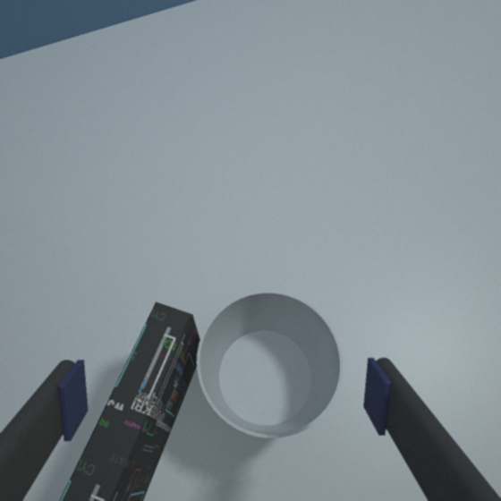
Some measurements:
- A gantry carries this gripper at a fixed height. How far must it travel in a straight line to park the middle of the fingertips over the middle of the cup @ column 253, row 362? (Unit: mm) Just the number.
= 23
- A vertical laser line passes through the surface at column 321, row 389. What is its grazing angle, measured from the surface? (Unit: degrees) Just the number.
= 12
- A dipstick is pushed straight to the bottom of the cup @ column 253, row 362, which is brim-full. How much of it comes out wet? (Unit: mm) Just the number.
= 34
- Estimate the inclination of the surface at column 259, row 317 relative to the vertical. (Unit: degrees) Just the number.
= 13
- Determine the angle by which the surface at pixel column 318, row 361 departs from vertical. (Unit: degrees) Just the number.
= 14
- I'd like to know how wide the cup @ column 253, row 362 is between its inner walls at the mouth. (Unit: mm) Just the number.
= 56
